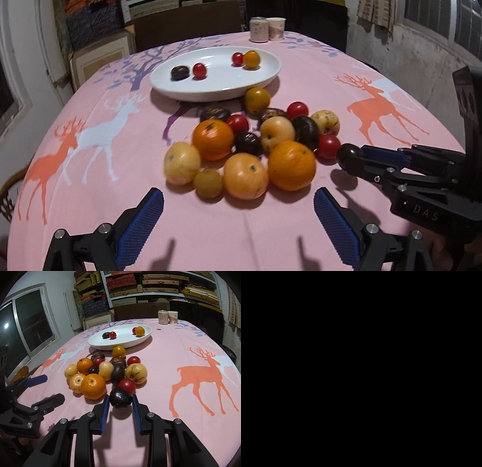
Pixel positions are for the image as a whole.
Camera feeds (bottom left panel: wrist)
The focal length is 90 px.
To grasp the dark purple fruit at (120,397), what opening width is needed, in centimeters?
3.0 cm
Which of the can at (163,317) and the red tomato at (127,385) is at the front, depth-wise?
the red tomato
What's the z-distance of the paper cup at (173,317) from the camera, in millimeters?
426 mm
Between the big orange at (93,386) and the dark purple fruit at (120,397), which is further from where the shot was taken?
the big orange
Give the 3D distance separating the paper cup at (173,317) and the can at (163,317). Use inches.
2.6 in
